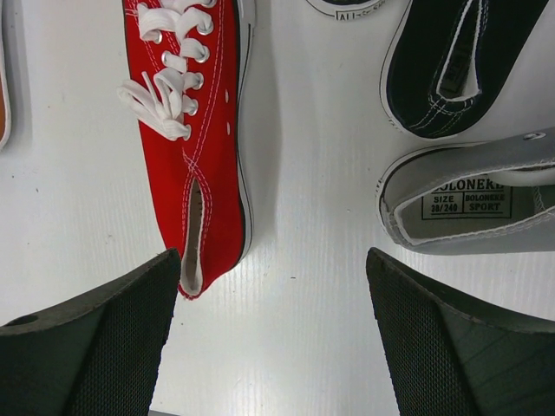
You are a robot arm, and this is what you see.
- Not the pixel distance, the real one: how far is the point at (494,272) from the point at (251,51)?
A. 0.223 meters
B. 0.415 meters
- A
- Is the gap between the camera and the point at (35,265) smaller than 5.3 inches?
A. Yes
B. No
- B
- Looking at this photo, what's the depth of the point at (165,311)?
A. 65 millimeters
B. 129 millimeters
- B
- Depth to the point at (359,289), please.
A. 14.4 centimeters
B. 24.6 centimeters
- B
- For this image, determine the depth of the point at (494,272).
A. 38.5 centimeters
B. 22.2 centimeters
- B
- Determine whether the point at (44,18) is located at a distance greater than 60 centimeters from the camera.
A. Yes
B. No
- B
